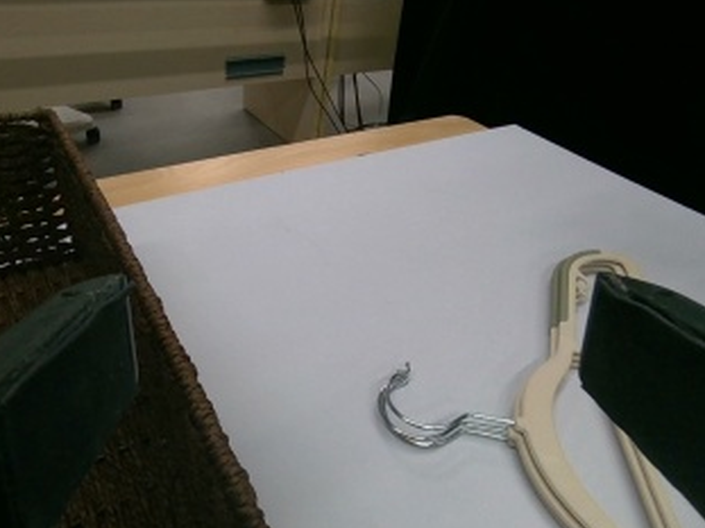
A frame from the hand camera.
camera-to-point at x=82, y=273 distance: 34.8 cm
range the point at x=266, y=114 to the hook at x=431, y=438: 197.3 cm
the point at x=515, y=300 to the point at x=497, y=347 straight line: 6.2 cm
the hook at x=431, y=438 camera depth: 29.4 cm
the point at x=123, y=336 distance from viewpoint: 8.7 cm
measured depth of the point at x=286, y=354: 32.7 cm
